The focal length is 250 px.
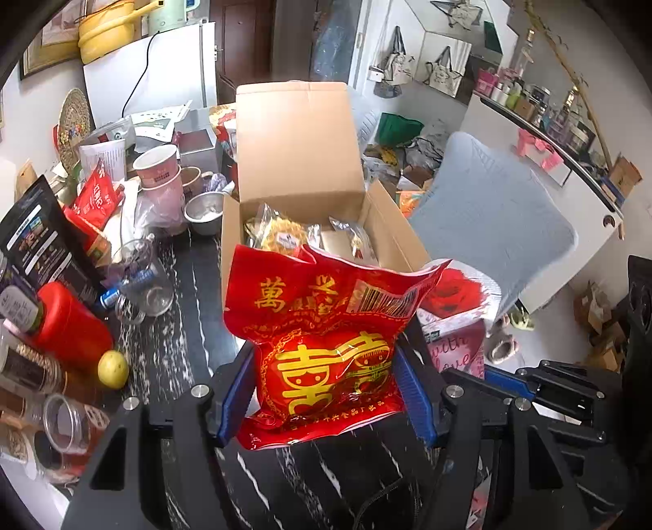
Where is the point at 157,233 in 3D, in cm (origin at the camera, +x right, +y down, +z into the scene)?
(-29.9, -7.5, 37.1)

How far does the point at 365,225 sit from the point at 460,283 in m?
0.370

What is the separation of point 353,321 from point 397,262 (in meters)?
0.300

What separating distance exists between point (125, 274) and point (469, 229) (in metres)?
0.779

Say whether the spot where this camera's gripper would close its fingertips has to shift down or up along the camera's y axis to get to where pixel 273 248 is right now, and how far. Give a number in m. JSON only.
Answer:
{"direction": "up", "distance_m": 0.075}

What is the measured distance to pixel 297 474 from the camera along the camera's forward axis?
0.800 ft

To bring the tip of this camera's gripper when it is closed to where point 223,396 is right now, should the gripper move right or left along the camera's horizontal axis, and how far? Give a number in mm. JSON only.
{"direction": "left", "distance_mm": 33}

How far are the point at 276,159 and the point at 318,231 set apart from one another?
0.486ft

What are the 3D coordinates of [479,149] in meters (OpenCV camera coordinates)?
(0.413, -0.338, 0.512)

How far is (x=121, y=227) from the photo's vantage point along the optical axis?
0.338 m

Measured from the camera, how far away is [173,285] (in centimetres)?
38.2

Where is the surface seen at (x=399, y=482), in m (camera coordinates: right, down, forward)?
(0.101, 0.280, 0.243)

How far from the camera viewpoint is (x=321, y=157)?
1.358ft

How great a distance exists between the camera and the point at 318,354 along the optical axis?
9.5 cm

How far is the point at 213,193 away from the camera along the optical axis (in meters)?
0.458

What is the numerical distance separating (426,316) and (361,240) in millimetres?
313

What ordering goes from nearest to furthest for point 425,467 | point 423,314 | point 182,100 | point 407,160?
point 423,314 → point 425,467 → point 182,100 → point 407,160

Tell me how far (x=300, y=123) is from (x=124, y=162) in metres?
0.382

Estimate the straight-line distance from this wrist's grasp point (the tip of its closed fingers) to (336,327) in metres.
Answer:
0.033

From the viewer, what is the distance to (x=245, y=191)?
389 mm

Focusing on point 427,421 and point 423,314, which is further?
point 423,314

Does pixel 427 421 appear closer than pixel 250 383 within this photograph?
Yes

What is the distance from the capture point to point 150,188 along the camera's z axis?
33.4cm

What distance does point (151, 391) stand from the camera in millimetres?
274

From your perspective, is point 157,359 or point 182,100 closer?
point 157,359

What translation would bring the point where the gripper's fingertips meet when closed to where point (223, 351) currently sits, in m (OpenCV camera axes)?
(-0.147, 0.075, 0.202)

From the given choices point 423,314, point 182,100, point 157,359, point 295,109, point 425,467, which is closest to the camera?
point 423,314
